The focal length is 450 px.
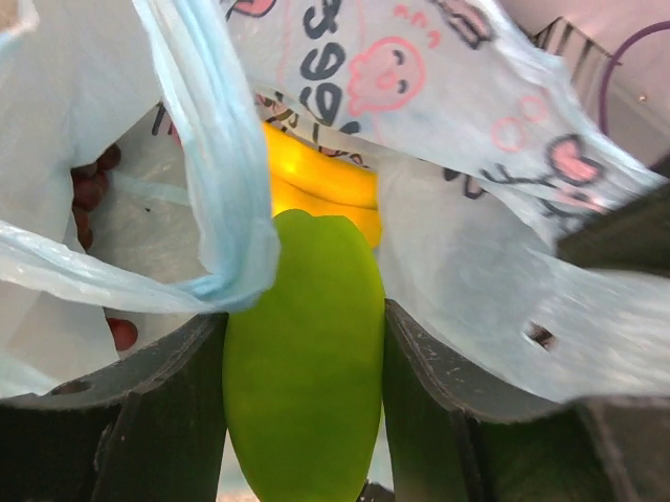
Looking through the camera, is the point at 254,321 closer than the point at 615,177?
Yes

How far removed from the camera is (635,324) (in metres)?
0.16

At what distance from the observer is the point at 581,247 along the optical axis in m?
0.16

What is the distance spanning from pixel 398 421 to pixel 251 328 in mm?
45

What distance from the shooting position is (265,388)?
0.12m

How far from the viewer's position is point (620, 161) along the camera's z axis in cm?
14.8

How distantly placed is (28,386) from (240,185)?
11.9cm

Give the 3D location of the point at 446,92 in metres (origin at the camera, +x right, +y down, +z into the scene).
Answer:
(0.044, -0.062, 0.178)

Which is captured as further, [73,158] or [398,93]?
[73,158]

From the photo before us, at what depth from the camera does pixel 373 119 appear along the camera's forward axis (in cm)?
19.8

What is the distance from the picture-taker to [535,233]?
0.587 ft

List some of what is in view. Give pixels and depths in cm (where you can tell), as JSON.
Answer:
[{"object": "yellow bananas", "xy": [321, 180]}, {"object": "green apple", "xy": [306, 366], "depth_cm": 12.1}]

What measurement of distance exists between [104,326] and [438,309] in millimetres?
194

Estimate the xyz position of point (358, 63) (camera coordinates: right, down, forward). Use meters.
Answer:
(0.010, -0.081, 0.195)

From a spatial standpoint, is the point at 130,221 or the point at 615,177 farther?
the point at 130,221

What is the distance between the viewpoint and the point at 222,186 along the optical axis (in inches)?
4.39

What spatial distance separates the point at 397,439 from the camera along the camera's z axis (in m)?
0.10

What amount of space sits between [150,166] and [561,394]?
0.969 ft
